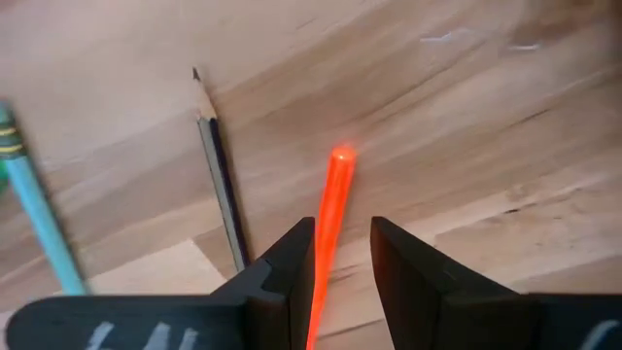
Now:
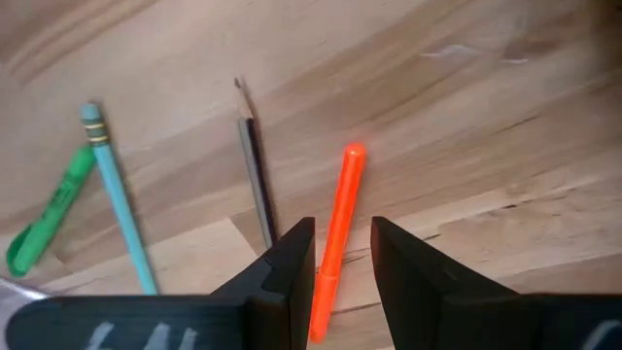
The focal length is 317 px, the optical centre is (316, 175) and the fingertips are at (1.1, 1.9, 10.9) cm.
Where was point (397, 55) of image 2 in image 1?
[392, 40]
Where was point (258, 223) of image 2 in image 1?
[226, 243]
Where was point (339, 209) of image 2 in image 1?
[325, 221]
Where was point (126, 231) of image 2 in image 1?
[57, 263]
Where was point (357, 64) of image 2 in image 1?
[344, 52]
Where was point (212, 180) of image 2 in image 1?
[167, 195]
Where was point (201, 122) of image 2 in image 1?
[151, 125]
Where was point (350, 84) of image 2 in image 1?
[336, 75]
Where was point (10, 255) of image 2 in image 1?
out of view
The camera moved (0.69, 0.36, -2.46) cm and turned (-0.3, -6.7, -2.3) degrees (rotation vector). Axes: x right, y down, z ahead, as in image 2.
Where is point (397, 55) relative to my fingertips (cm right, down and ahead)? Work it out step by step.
In image 1: (392, 40)
Lens distortion: small
Corrected for the turn = (392, 40) rotated by (0.3, 6.7, 2.3) degrees = (438, 37)
Parallax in x = 438 − 397 = 41 px
Pixels from centre = 438 − 316 = 122 px
Depth = (focal length × move right − pixels from centre × move ahead) / parallax = (317 × 0.69 − 122 × (-2.46)) / 41 = (218.73 − (-300.12)) / 41 = 518.85 / 41 = 12.7 cm
Right of the camera = (x − centre x) × depth / focal length = (397 − 316) × 12.7 / 317 = 3.2 cm
Down from the camera = (y − centre y) × depth / focal length = (55 − 175) × 12.7 / 317 = -4.8 cm
Offset = (right, down, depth) − fingertips = (3.2, -4.8, 12.7) − (1.1, 1.9, 10.9) = (2.1, -6.7, 1.8) cm
Would closing now pinch that exact spot? no
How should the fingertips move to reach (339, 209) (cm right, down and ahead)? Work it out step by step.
In image 1: (325, 221)
Lens distortion: small
Corrected for the turn = (325, 221) rotated by (0.3, 6.7, 2.3) degrees = (361, 221)
Parallax in x = 361 − 339 = 22 px
Pixels from centre = 361 − 316 = 45 px
Depth = (focal length × move right − pixels from centre × move ahead) / parallax = (317 × 0.69 − 45 × (-2.46)) / 22 = (218.73 − (-110.7)) / 22 = 329.43 / 22 = 15.0 cm
Right of the camera = (x − centre x) × depth / focal length = (339 − 316) × 15.0 / 317 = 1.1 cm
Down from the camera = (y − centre y) × depth / focal length = (209 − 175) × 15.0 / 317 = 1.6 cm
Offset = (right, down, depth) − fingertips = (1.1, 1.6, 15.0) − (1.1, 1.9, 10.9) = (0.0, -0.3, 4.1) cm
Would closing now pinch that exact spot? no
